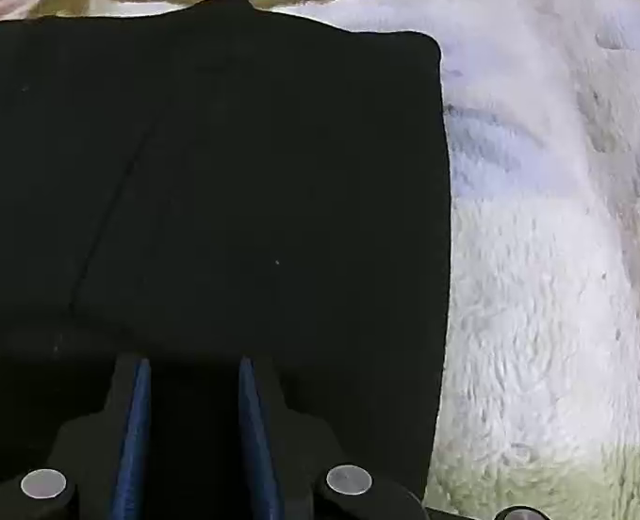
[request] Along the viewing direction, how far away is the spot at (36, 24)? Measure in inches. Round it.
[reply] approximately 8 inches
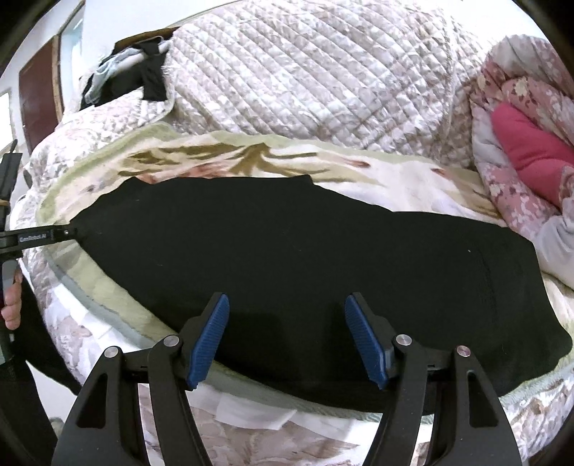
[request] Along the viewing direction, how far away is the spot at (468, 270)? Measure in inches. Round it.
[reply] approximately 5 inches
